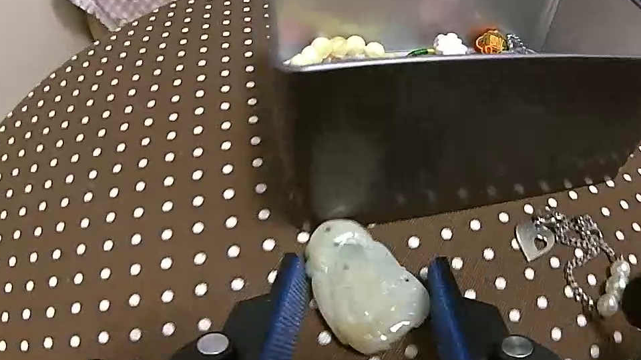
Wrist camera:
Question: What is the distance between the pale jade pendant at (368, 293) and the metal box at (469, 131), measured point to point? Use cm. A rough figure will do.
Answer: around 5 centimetres

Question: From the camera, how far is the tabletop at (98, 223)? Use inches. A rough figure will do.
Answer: around 5 inches

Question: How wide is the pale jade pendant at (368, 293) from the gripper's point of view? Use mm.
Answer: around 28 millimetres

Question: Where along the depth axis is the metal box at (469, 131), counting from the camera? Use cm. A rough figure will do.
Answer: around 11 centimetres

